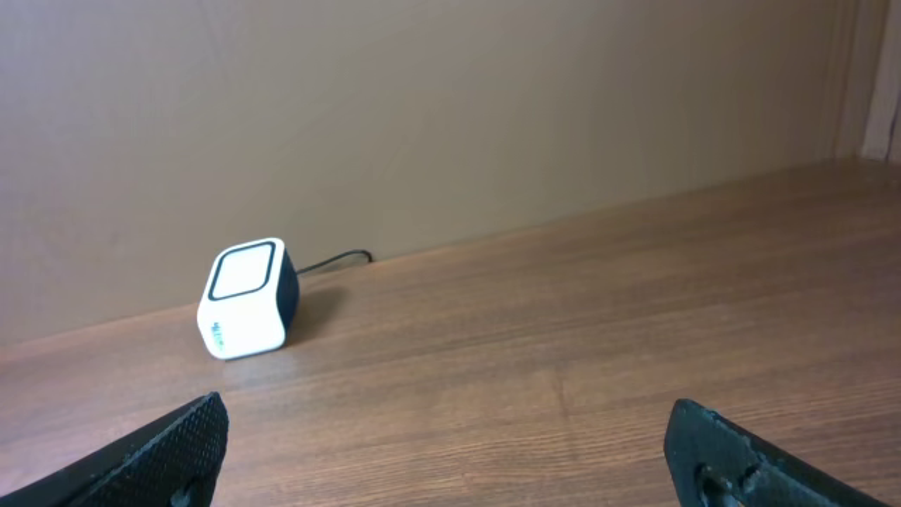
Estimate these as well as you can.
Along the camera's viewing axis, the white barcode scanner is 19.1 inches out.
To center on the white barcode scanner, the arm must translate left.
